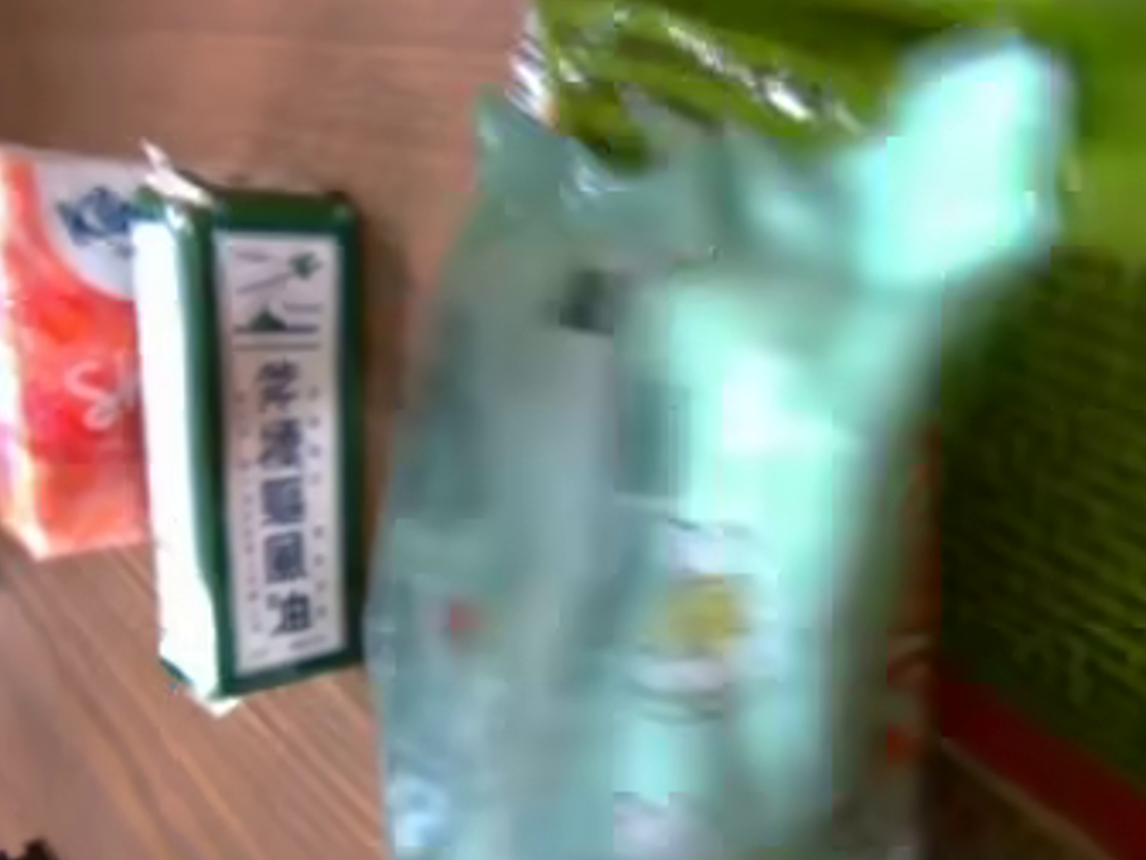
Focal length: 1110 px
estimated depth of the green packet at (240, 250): 191mm
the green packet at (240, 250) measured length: 92mm
